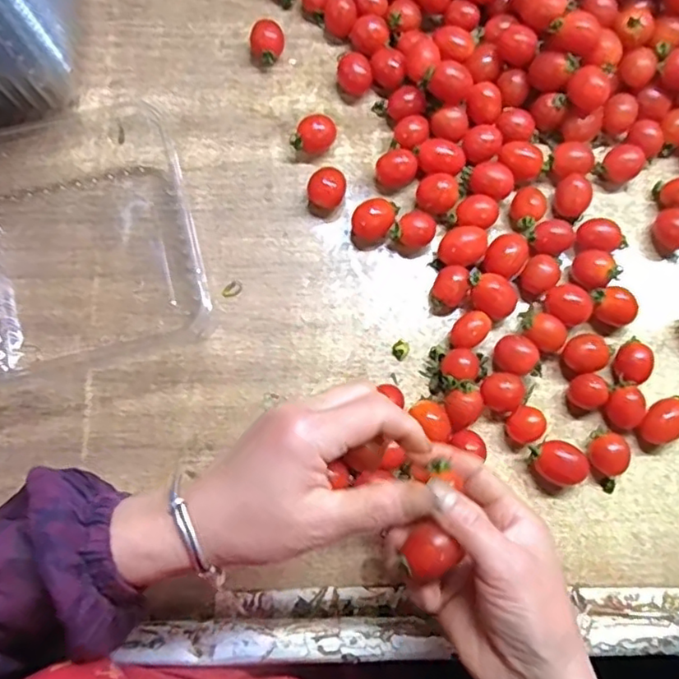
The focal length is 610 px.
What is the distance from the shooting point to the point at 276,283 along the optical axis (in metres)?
0.448

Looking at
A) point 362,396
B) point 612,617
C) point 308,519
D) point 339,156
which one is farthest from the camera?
point 339,156

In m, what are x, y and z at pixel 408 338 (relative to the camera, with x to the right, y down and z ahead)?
(0.050, 0.000, 0.439)

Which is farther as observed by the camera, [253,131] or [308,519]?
[253,131]

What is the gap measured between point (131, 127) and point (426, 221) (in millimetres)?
237

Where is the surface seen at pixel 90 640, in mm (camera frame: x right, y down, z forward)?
(-114, 139, 273)

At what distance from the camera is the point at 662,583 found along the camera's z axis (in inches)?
15.70

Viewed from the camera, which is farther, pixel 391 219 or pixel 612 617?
pixel 391 219

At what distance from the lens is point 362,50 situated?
0.485 metres

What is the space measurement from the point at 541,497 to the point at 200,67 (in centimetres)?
41.7

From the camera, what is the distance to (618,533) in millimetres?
406

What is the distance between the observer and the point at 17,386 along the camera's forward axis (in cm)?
42.4

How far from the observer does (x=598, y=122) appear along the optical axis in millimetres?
462

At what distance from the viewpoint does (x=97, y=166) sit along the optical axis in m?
0.464

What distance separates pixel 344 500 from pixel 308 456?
0.087 feet

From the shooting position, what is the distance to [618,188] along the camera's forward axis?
47.1 cm

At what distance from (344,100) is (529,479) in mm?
319

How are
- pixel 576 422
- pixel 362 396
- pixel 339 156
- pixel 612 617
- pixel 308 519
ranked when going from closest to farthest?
1. pixel 308 519
2. pixel 362 396
3. pixel 612 617
4. pixel 576 422
5. pixel 339 156

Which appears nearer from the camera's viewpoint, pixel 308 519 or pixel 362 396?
pixel 308 519

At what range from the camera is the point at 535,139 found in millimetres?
476

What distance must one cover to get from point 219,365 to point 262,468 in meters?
0.162

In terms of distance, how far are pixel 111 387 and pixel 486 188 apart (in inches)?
12.02

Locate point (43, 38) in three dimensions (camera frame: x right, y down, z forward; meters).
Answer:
(-0.188, -0.190, 0.397)
